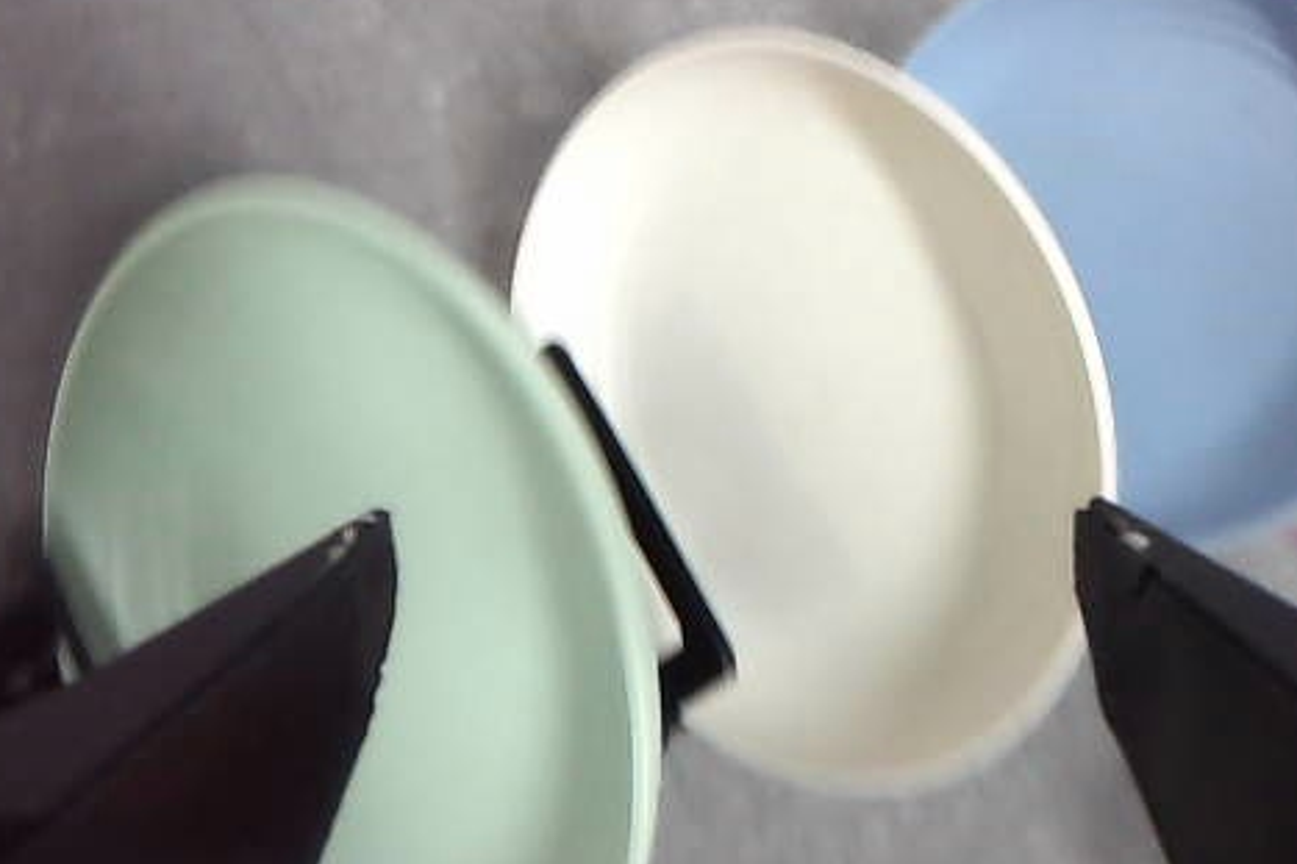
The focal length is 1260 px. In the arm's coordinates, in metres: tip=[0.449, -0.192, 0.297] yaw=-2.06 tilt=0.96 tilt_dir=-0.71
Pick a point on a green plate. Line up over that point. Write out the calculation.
Green plate: pixel (304, 432)
Going straight down, the gripper lands at: (491, 836)
Offset right in the picture ~ -0.054 m
Offset up in the picture ~ 0.083 m
Picture right, in the arm's axes = (cos(yaw), sin(yaw)) = (cos(-2.06), sin(-2.06)) = (-0.470, -0.883)
Picture up, in the arm's axes = (-sin(yaw), cos(yaw)) = (0.883, -0.470)
Move = offset right * picture right + offset up * picture up = -0.054 * (-0.470, -0.883) + 0.083 * (0.883, -0.470) = (0.099, 0.009) m
Goal = tip + move = (0.449, -0.192) + (0.099, 0.009) = (0.548, -0.183) m
Distance to move = sqrt(0.099**2 + 0.009**2) = 0.099 m
Lined up before moving (within 0.02 m)? 0.099 >= 0.02, so no
